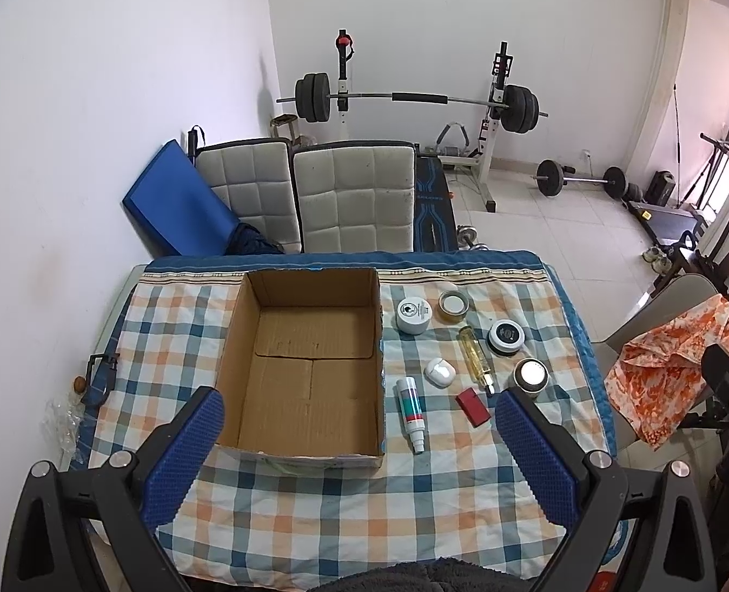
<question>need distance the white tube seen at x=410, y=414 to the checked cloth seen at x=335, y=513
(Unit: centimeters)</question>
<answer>About 21.5 cm apart.</answer>
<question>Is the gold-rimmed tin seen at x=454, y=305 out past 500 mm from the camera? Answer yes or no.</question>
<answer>yes</answer>
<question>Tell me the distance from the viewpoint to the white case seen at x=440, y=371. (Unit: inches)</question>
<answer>The white case seen at x=440, y=371 sits about 23.8 in away.</answer>
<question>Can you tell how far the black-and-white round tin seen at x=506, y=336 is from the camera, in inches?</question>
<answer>The depth is 25.1 in.</answer>
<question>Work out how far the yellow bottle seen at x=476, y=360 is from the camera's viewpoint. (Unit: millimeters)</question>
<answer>That's 629 mm.</answer>
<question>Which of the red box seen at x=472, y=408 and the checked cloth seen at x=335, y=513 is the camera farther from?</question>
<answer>The red box.</answer>
